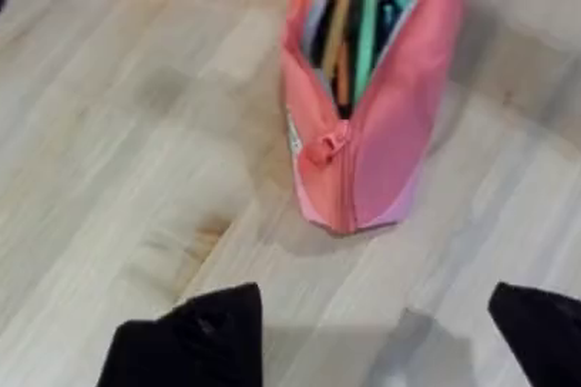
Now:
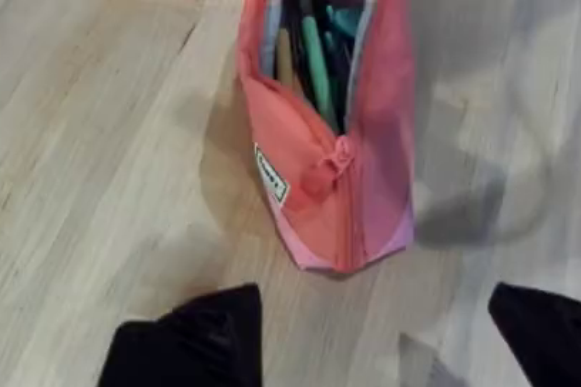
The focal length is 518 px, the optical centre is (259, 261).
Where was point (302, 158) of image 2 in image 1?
[310, 131]
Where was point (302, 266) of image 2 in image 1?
[307, 218]
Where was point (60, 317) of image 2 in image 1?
[106, 217]
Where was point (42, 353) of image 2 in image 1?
[88, 242]
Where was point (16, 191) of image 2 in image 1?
[92, 106]
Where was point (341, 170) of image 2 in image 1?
[336, 148]
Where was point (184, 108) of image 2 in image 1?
[243, 56]
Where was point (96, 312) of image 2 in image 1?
[134, 219]
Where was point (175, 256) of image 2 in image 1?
[205, 187]
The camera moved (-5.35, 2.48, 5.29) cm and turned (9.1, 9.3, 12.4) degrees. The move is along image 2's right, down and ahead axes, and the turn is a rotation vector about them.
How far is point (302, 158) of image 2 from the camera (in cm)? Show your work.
In image 1: (310, 131)
Lens distortion: small
With the camera's turn undone = (310, 131) rotated by (-9.1, -9.3, -12.4) degrees = (206, 217)
Parallax in x = 206 - 302 = -96 px
Pixels from centre = 206 - 259 = -53 px
Depth = (focal length × move right - pixels from centre × move ahead) / parallax = (518 × (-5.35) - (-53) × 5.29) / (-96) = (-2771.3 - (-280.37)) / (-96) = -2490.93 / (-96) = 25.9 cm
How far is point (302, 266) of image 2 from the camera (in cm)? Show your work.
In image 1: (307, 218)
Lens distortion: small
With the camera's turn undone = (307, 218) rotated by (-9.1, -9.3, -12.4) degrees = (222, 300)
Parallax in x = 222 - 302 = -80 px
Pixels from centre = 222 - 259 = -37 px
Depth = (focal length × move right - pixels from centre × move ahead) / parallax = (518 × (-5.35) - (-37) × 5.29) / (-80) = (-2771.3 - (-195.73)) / (-80) = -2575.57 / (-80) = 32.2 cm
